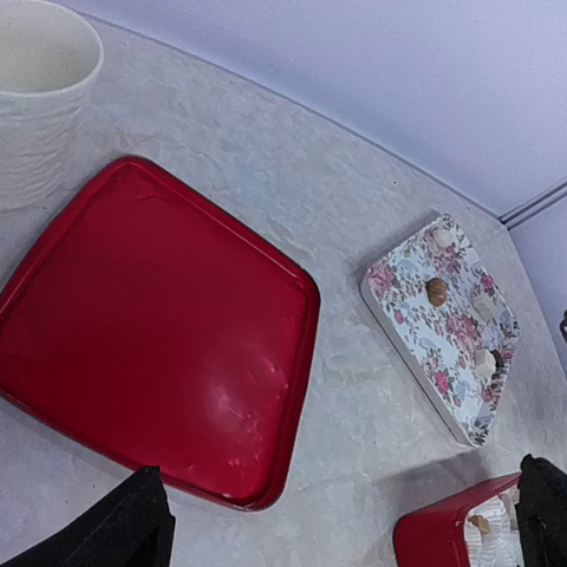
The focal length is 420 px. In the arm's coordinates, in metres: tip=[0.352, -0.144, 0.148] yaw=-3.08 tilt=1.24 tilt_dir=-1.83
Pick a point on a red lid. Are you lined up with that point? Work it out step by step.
Red lid: pixel (149, 332)
Where the gripper would land if lowered vertically: (156, 514)
Gap right in the image ≈ -0.023 m
Gap up in the image ≈ 0.099 m
Image right, in the arm's axes = (cos(yaw), sin(yaw)) = (cos(-3.08), sin(-3.08)) = (-0.998, -0.062)
Image up, in the arm's axes = (-sin(yaw), cos(yaw)) = (0.062, -0.998)
Move = gap right × image right + gap up × image up = -0.023 × (-0.998, -0.062) + 0.099 × (0.062, -0.998) = (0.029, -0.097) m
Target = tip + move = (0.352, -0.144) + (0.029, -0.097) = (0.381, -0.241) m
Distance to move = √(0.029² + (-0.097)²) = 0.101 m
Lined up (within 0.02 m)? 0.101 ≥ 0.02, so no
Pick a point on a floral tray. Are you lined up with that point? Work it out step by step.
Floral tray: pixel (414, 337)
Where the gripper would land if lowered vertically: (156, 514)
Gap right in the image ≈ 0.220 m
Gap up in the image ≈ 0.189 m
Image right, in the arm's axes = (cos(yaw), sin(yaw)) = (cos(-3.08), sin(-3.08)) = (-0.998, -0.062)
Image up, in the arm's axes = (-sin(yaw), cos(yaw)) = (0.062, -0.998)
Move = gap right × image right + gap up × image up = 0.220 × (-0.998, -0.062) + 0.189 × (0.062, -0.998) = (-0.208, -0.202) m
Target = tip + move = (0.352, -0.144) + (-0.208, -0.202) = (0.144, -0.346) m
Distance to move = √((-0.208)² + (-0.202)²) = 0.290 m
Lined up (within 0.02 m)? 0.290 ≥ 0.02, so no
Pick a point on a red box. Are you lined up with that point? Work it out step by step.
Red box: pixel (443, 538)
Where the gripper would land if lowered vertically: (156, 514)
Gap right in the image ≈ 0.182 m
Gap up in the image ≈ -0.006 m
Image right, in the arm's axes = (cos(yaw), sin(yaw)) = (cos(-3.08), sin(-3.08)) = (-0.998, -0.062)
Image up, in the arm's axes = (-sin(yaw), cos(yaw)) = (0.062, -0.998)
Move = gap right × image right + gap up × image up = 0.182 × (-0.998, -0.062) + (-0.006) × (0.062, -0.998) = (-0.182, -0.005) m
Target = tip + move = (0.352, -0.144) + (-0.182, -0.005) = (0.170, -0.149) m
Distance to move = √((-0.182)² + (-0.005)²) = 0.182 m
Lined up (within 0.02 m)? 0.182 ≥ 0.02, so no
